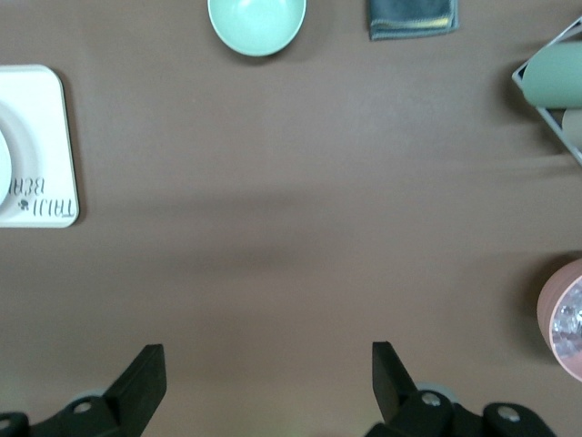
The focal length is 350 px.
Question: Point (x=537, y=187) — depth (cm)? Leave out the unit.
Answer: 53.5

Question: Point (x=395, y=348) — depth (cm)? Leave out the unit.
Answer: 61.0

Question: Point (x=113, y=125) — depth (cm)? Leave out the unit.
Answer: 57.9

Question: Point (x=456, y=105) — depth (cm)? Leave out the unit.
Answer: 52.3

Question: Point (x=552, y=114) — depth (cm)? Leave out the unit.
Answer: 50.2

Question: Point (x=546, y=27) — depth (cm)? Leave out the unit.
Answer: 49.1

